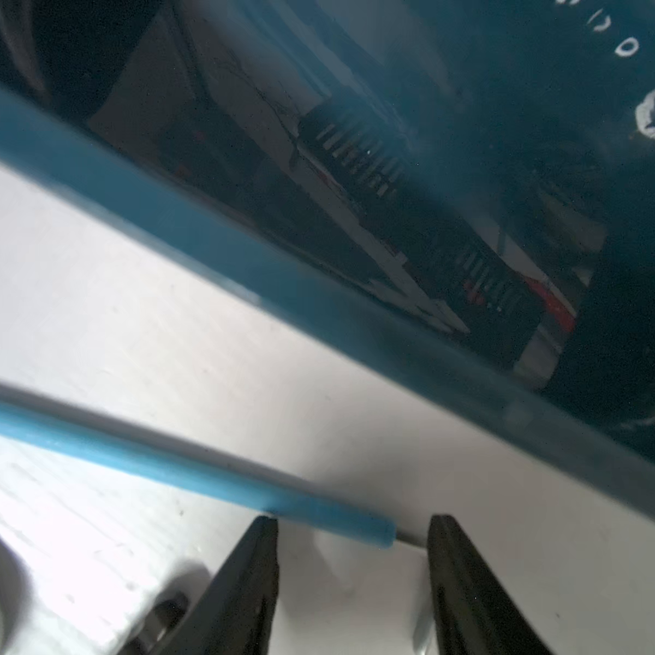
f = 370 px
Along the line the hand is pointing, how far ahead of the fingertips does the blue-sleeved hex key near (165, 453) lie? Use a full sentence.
Depth-wise, along the approach, the blue-sleeved hex key near (165, 453) lies in front of the fingers by 0.6cm.

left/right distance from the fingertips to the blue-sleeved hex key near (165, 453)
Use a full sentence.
The side offset from the fingertips to the blue-sleeved hex key near (165, 453) works out to 4.7cm to the left.

